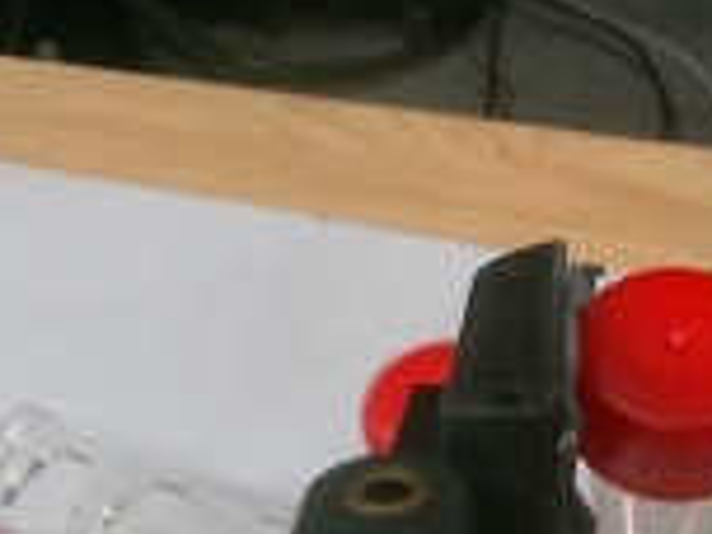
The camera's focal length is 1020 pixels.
> Determine whether the spot at (2, 81) or the spot at (447, 72) is closer to the camera.
(1) the spot at (447, 72)
(2) the spot at (2, 81)
2
> For this image, is the camera closer to the spot at (44, 194) or not, when compared with the spot at (517, 25)?
(1) Yes
(2) No
1
> Can you tell if the spot at (91, 531) is closer to the camera than the spot at (681, 311)?
(1) Yes
(2) No
2
> Depth reading at the spot at (466, 414)?
(1) 13.2 cm
(2) 6.8 cm
2
> How far would I have to move to get from the spot at (447, 72) to the spot at (91, 531) in a straight line?
(1) 153.2 cm
(2) 251.5 cm
1
